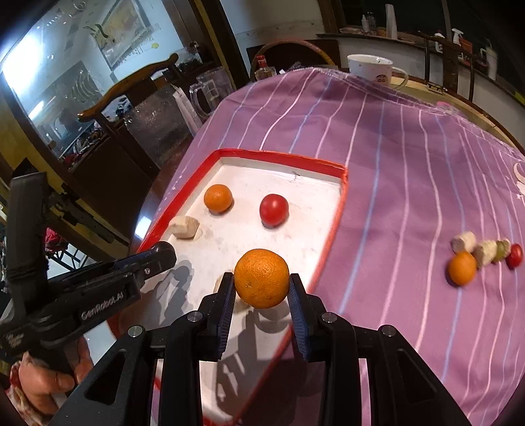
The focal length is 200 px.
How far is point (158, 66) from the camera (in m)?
0.48
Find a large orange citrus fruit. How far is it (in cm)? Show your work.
Pixel: (262, 278)
Edge pixels: (262, 249), (262, 309)
Size in the image = 309 - 249 = 60 px
Physical size: about 3.4 cm
Depth = focal length * physical size / size in the image = 200 * 3.4 / 60 = 11.3 cm
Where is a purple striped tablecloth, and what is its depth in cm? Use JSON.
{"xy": [410, 170], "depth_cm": 21.0}
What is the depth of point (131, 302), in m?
0.10
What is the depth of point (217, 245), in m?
0.23
